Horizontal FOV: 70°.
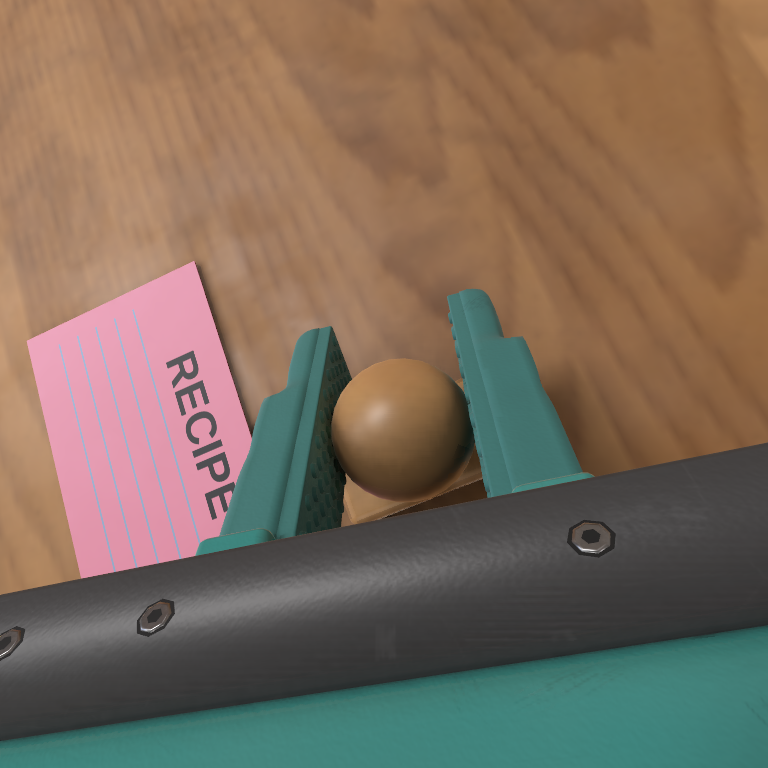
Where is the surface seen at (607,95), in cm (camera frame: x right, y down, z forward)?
(7.7, -10.0, 19.1)

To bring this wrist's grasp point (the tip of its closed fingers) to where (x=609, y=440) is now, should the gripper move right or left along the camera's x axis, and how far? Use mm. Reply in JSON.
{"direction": "right", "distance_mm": 66}

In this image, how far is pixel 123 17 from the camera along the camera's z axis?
0.791ft

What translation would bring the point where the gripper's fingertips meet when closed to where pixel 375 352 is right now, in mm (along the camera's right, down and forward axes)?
(-7, 1, 39)

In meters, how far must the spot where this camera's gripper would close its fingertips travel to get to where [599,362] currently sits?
0.069

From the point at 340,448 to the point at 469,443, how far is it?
27mm

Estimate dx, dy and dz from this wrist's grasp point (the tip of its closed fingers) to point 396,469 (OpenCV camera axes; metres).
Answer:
(-0.001, 0.029, -0.043)

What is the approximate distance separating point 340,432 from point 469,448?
2.7cm

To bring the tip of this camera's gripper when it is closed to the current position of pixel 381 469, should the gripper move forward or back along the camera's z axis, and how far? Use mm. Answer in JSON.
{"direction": "back", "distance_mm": 42}

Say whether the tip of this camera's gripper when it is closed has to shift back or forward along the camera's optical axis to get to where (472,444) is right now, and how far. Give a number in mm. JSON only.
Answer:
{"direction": "back", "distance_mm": 35}

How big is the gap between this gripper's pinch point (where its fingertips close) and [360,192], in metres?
0.079

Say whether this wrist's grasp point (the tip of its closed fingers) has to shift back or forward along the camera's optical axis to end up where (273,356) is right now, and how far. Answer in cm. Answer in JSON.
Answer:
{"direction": "forward", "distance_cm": 4.6}

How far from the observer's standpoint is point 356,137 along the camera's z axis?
208 mm

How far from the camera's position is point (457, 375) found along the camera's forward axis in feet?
0.604

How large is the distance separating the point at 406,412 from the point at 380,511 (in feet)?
0.216

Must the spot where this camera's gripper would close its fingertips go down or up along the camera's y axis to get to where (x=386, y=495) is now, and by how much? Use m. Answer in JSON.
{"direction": "down", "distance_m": 0.035}

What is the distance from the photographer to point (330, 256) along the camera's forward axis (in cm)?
20.1

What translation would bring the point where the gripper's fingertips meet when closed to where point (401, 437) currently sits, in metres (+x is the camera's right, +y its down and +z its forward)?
(0.000, 0.022, -0.045)

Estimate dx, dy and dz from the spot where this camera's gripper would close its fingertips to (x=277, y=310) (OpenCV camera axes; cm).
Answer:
(-4.3, -1.5, 4.9)

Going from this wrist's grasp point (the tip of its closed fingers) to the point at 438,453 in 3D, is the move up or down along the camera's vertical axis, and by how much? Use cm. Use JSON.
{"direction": "down", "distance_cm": 2.6}
